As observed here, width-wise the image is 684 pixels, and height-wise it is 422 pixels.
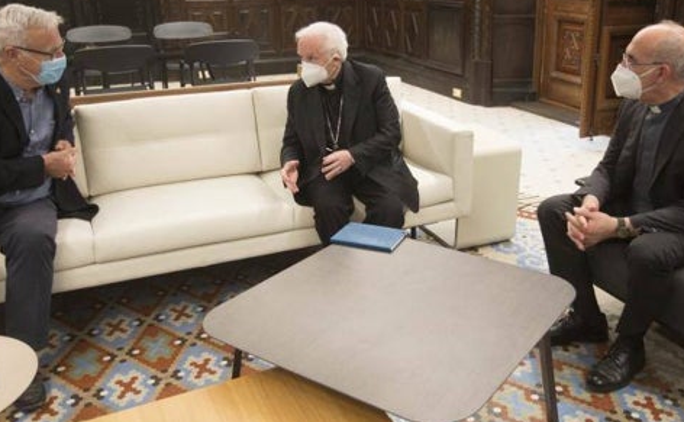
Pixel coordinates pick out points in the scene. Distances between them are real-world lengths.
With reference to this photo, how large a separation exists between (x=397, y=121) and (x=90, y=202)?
1.29m

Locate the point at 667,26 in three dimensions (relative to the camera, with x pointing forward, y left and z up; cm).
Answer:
(217, -102, 58)

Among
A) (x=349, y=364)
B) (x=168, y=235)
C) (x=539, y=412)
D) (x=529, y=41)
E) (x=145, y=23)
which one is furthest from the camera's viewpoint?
(x=145, y=23)

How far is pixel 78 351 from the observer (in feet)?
8.08

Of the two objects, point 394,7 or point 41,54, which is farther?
point 394,7

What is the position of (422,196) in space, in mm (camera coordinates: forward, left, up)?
(2898, -340, 61)

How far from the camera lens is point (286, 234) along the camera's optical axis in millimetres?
2741

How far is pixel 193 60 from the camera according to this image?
4.76 meters

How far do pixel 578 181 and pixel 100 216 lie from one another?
179 centimetres

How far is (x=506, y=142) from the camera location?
10.4ft

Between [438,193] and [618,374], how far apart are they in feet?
3.54

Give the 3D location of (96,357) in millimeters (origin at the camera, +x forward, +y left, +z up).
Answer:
(2421, 875, -521)

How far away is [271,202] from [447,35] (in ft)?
14.1

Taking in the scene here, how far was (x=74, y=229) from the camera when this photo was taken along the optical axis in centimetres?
246

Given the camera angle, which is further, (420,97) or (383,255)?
(420,97)

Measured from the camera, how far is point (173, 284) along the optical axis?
2.95 m

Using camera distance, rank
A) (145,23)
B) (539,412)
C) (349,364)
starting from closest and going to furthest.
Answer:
1. (349,364)
2. (539,412)
3. (145,23)

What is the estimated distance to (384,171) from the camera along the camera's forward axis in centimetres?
278

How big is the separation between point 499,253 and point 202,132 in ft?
4.72

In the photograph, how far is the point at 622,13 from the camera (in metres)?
4.67

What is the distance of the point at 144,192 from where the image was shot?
9.33 feet

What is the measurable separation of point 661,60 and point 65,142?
205 cm

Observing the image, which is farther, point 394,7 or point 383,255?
point 394,7
